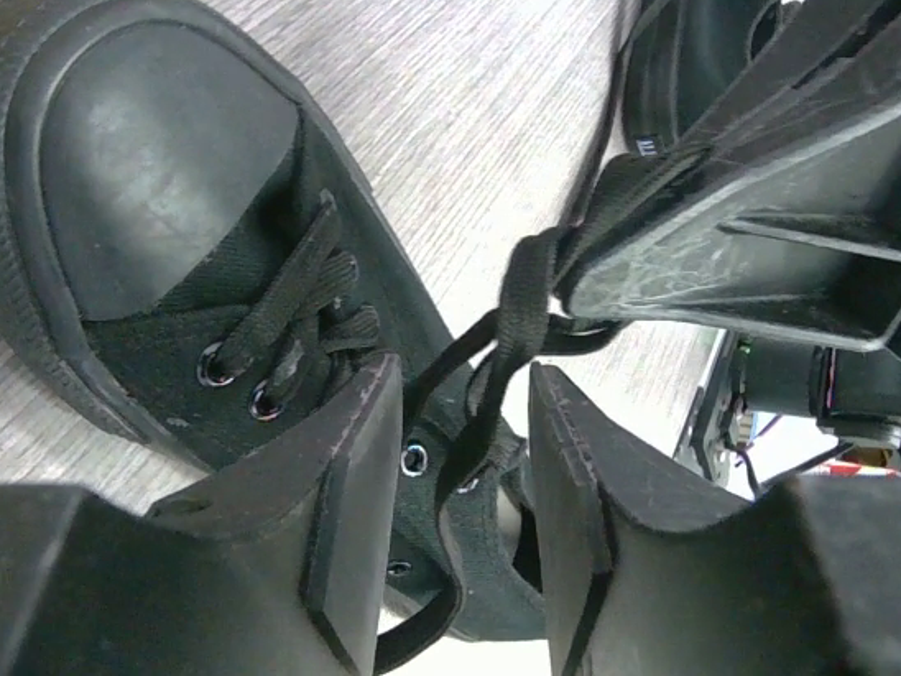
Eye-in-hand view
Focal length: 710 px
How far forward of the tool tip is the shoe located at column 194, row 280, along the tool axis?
Projected onto the approach axis, the distance from the fingertips to the shoe located at column 194, row 280 comes to 0.6 cm.
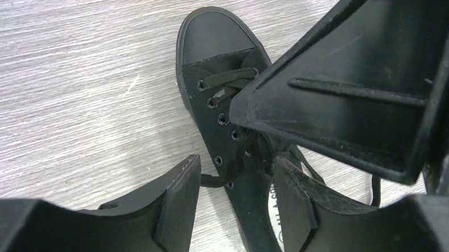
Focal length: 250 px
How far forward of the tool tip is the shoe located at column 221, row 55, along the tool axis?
Projected onto the approach axis, the distance from the fingertips to the shoe located at column 221, row 55 comes to 9.8 cm.
